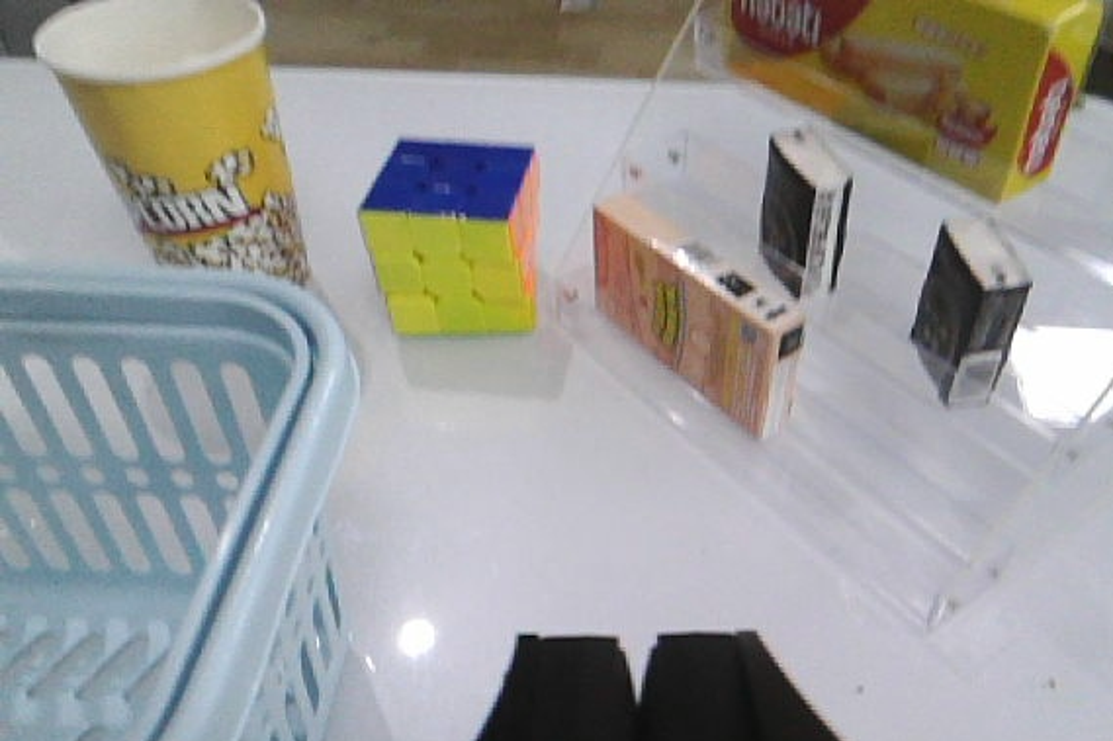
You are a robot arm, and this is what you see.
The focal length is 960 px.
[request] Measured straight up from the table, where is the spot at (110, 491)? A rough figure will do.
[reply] 8 cm
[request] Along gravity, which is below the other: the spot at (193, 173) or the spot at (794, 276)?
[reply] The spot at (794, 276)
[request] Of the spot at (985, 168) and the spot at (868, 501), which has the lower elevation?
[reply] The spot at (868, 501)
